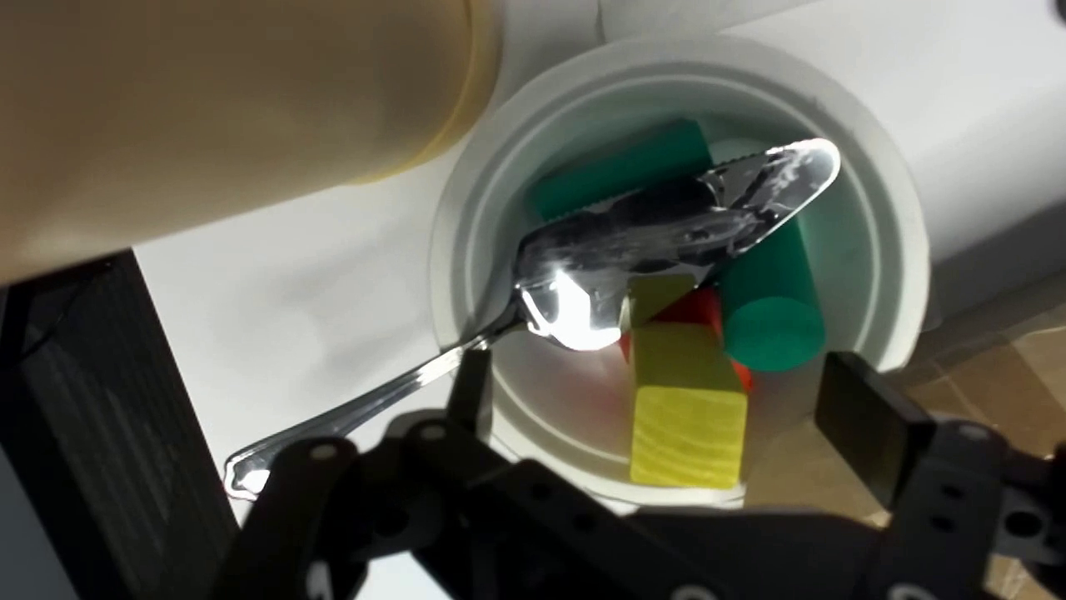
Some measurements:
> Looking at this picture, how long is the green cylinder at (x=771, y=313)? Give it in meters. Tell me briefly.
The longest side of the green cylinder at (x=771, y=313) is approximately 0.040 m.
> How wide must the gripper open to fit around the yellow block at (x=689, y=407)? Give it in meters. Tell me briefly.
To grasp the yellow block at (x=689, y=407), the gripper must open about 0.029 m.
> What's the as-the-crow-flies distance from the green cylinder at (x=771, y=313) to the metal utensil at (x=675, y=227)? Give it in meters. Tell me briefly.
Straight-line distance, the green cylinder at (x=771, y=313) to the metal utensil at (x=675, y=227): 0.039 m.
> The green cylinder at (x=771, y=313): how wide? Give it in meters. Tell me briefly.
Side to side, the width of the green cylinder at (x=771, y=313) is about 0.028 m.
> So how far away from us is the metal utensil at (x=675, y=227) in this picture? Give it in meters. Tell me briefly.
Seen from the camera, the metal utensil at (x=675, y=227) lies at a depth of 0.194 m.
